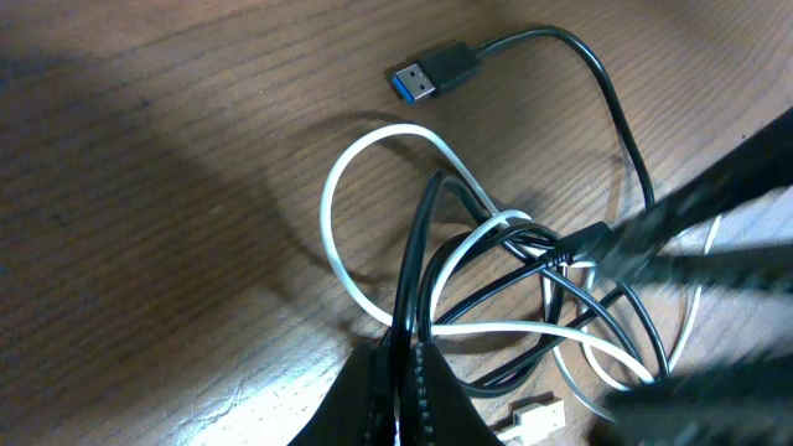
Query: Cropping away the upper part of the picture bit by bit, which of the small white connector at 538,419 or the black USB plug at 447,67 is the last to remain?
A) the black USB plug
B) the small white connector
Result: B) the small white connector
Query: If someone accidentally deleted half the image and the small white connector at 538,419 survived, which half went, right or left?
A) left
B) right
Result: A) left
Query: Viewing this photo on a small screen that starts at the top and scrolls down, which of the small white connector at 538,419 or the black USB plug at 447,67 comes into view last?
A) the small white connector
B) the black USB plug
Result: A) the small white connector
